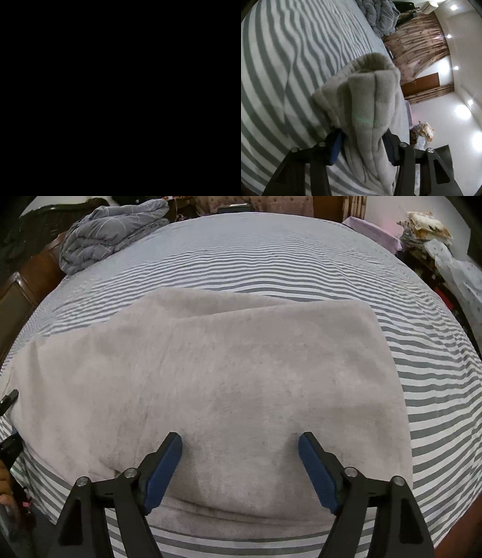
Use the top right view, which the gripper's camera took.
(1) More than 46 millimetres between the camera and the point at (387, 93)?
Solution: yes
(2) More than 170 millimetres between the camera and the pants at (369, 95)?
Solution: no
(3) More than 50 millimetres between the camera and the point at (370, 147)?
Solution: yes
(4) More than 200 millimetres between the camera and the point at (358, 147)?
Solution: no
